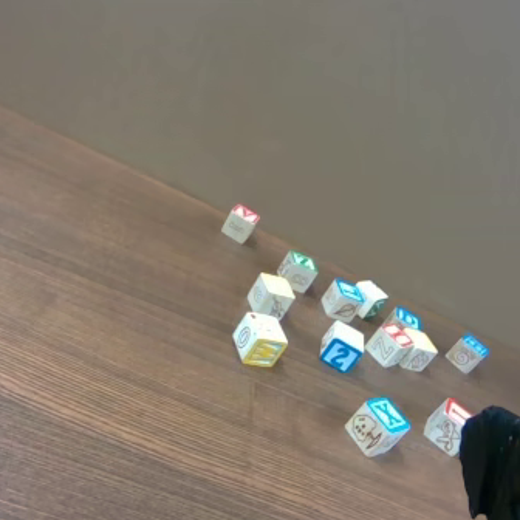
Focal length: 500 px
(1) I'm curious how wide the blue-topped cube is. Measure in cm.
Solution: approximately 4.2cm
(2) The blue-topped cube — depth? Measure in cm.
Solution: approximately 37.3cm
